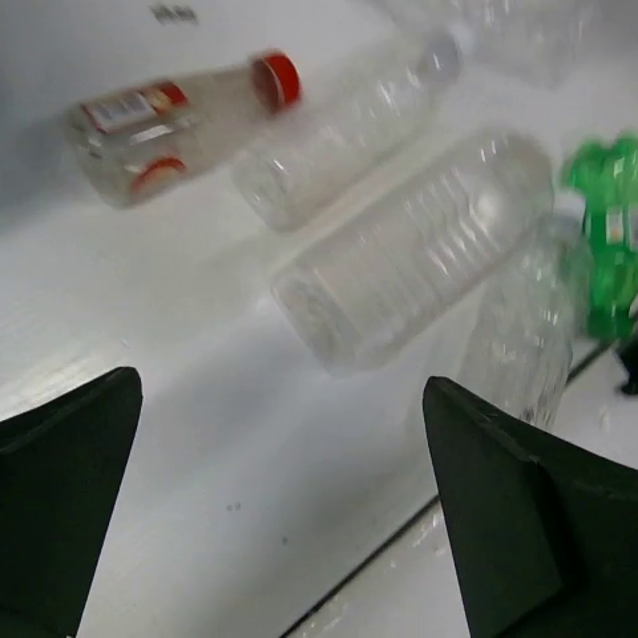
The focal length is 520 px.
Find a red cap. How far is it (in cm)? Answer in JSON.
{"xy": [275, 73], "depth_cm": 34.1}
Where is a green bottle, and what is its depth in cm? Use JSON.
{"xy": [614, 176], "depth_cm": 40.3}
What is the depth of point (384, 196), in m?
0.39
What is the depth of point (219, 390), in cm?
33.5
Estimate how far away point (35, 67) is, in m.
0.33
